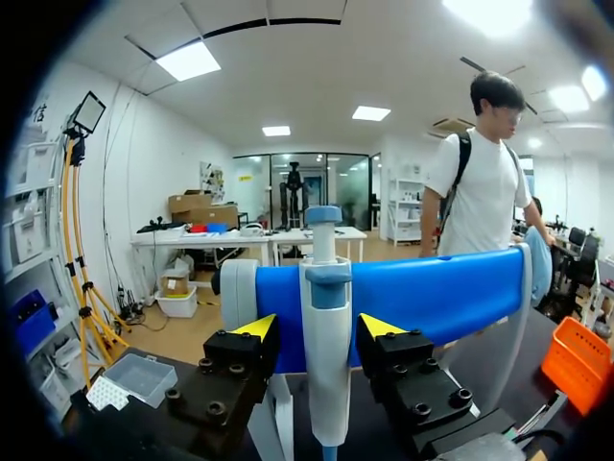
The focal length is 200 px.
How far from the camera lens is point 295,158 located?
5.453 meters

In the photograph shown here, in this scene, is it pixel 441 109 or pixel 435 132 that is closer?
pixel 441 109

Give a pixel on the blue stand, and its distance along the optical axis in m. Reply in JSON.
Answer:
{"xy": [432, 299], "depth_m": 0.121}

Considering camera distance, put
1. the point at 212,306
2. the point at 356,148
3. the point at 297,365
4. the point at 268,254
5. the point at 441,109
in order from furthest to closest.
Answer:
the point at 356,148, the point at 441,109, the point at 212,306, the point at 268,254, the point at 297,365

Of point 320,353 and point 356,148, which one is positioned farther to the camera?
point 356,148

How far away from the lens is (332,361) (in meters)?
0.084

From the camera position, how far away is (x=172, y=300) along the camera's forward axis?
146.2 cm

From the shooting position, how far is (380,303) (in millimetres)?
117

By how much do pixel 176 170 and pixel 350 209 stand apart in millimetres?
4574

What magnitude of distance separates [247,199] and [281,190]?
9.853 ft

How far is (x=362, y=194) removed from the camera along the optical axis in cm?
571.3

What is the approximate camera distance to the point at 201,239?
1.484m

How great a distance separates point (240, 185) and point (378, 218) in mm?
4092

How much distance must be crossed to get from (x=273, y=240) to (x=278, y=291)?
1497 millimetres

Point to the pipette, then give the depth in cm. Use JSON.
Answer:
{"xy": [326, 365], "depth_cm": 8.5}

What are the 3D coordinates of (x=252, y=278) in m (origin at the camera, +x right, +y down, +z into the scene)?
(-0.035, 0.021, 0.107)

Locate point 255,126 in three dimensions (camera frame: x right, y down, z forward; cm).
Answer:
(-132.0, -244.7, 373.7)

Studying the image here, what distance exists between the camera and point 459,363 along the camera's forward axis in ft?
0.924

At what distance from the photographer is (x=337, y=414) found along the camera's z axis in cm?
8.5
